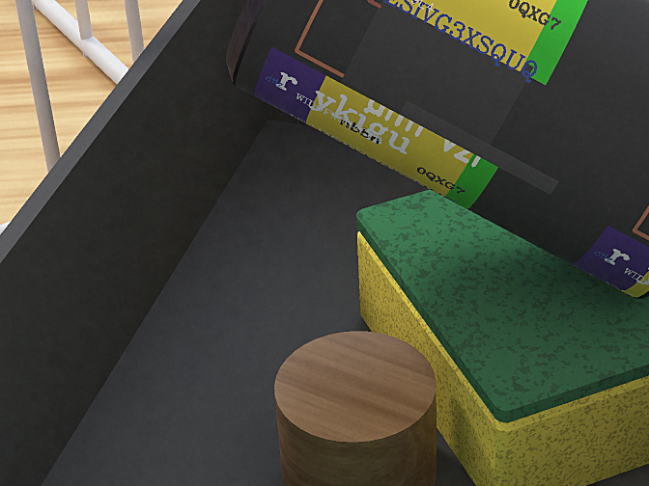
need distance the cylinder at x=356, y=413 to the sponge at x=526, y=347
4.5 centimeters
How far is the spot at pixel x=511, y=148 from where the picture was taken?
35.8 centimeters
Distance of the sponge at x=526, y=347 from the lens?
38.5 centimeters
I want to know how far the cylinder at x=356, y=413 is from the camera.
38.1 centimeters
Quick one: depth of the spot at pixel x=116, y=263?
43.5 centimeters
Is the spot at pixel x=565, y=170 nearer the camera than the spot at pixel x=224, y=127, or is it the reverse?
The spot at pixel x=565, y=170
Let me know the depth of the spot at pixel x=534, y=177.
36.0 centimeters
